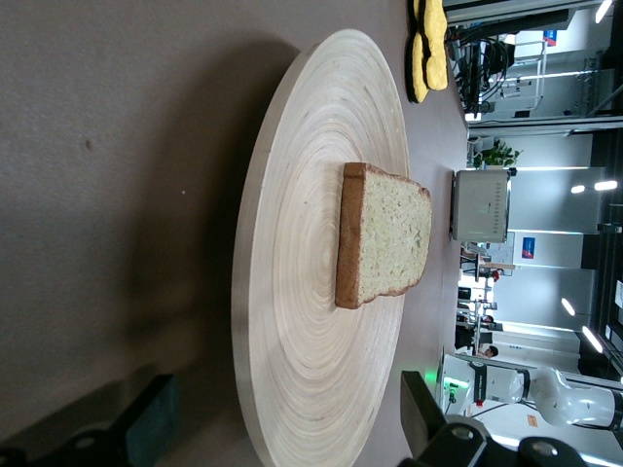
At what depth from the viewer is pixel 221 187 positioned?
189 millimetres

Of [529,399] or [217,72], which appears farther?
[529,399]

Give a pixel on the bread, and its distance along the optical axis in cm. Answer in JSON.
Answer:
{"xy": [384, 238], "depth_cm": 32.9}

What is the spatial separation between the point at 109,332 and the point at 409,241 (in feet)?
0.938

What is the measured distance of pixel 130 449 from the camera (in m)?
0.114

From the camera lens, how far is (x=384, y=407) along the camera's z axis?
1.810 ft

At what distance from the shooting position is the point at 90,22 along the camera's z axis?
122 mm

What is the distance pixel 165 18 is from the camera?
5.90 inches

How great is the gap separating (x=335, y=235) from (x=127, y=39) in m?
0.200

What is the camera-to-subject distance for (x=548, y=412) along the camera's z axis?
1.095 m

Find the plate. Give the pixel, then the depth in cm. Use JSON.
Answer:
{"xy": [292, 321], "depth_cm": 23.7}

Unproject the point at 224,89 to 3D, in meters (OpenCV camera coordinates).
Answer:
(-0.045, -0.074, 0.186)

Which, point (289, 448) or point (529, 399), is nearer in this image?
point (289, 448)

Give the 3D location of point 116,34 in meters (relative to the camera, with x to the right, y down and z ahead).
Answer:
(-0.069, -0.071, 0.131)

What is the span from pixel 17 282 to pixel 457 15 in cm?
88.6

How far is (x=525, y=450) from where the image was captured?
3.76 inches

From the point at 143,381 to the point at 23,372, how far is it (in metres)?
0.049

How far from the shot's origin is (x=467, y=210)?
1279 millimetres

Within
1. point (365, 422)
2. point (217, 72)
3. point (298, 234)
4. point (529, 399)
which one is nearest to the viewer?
point (217, 72)
